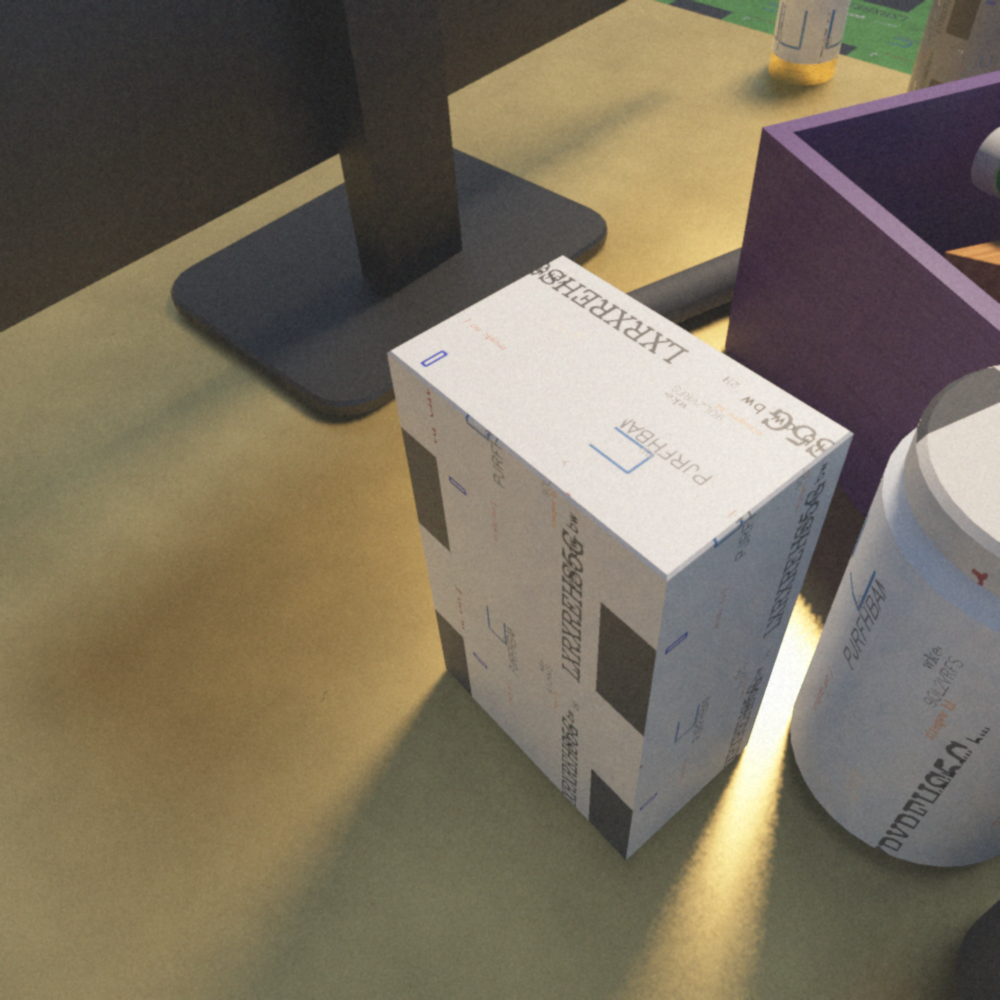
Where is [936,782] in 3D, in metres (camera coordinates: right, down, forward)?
(0.124, 0.080, 0.260)

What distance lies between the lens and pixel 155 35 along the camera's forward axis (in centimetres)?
36.7

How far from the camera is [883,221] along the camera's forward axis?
13.35 inches

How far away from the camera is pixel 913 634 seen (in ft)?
0.759

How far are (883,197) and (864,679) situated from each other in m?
0.268

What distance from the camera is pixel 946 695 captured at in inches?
9.19

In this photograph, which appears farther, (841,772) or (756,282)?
(756,282)

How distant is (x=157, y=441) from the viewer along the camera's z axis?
45.5cm

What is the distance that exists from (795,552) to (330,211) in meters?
0.424

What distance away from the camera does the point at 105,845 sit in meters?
0.322

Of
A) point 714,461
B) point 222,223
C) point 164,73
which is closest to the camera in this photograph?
point 714,461

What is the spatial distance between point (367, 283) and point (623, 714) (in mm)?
343

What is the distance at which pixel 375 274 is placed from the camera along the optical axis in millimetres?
508

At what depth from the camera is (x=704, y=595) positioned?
0.208 meters

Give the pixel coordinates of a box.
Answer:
[609, 534]

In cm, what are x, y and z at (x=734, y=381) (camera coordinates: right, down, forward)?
(5.8, -2.9, 22.5)

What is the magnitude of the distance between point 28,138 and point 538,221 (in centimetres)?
28.5

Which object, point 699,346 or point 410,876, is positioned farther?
point 410,876
